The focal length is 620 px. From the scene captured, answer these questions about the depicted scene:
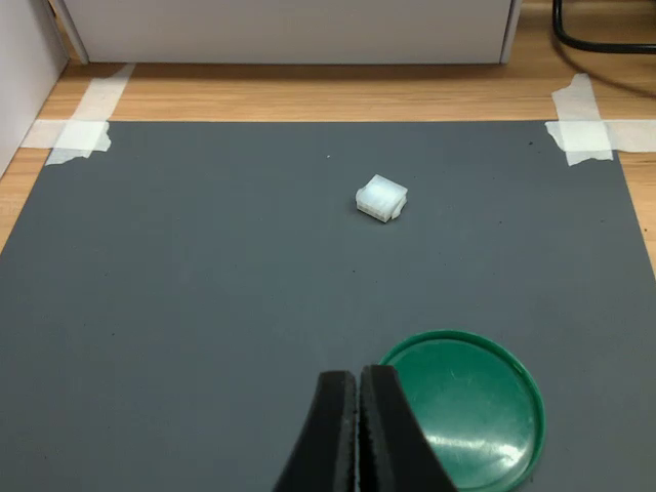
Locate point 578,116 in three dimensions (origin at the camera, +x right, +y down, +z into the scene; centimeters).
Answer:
(17.5, -9.2, 44.1)

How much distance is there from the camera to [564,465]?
296 mm

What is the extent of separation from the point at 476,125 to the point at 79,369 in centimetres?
30.1

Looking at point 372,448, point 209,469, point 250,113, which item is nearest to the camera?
point 372,448

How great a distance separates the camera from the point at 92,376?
34.0 cm

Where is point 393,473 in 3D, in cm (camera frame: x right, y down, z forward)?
(0.8, 3.0, 8.4)

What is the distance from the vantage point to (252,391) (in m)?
0.328

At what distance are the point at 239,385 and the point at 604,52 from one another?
0.357 metres

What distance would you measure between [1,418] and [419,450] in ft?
1.012

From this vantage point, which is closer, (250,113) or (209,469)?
(209,469)

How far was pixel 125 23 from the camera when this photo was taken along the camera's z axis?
1.578ft

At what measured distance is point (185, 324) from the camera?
0.356 m

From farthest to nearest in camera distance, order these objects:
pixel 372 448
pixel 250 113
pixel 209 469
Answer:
pixel 250 113
pixel 209 469
pixel 372 448

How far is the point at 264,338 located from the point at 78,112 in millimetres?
254

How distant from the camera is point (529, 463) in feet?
0.965

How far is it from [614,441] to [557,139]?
209 millimetres

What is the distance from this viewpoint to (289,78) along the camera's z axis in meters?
0.489

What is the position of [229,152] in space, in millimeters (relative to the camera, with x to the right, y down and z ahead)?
(-71, -67, 441)

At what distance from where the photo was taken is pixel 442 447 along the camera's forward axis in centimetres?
30.2

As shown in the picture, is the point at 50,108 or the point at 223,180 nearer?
the point at 223,180

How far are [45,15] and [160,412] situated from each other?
13.04 inches

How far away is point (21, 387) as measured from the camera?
338 mm

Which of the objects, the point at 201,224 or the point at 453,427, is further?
the point at 201,224
